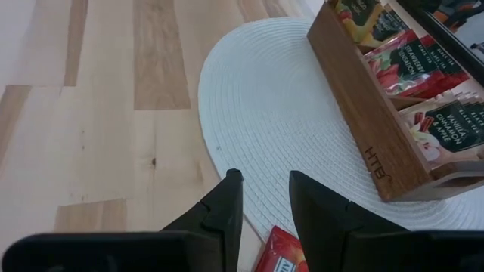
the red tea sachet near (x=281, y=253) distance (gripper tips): 70mm
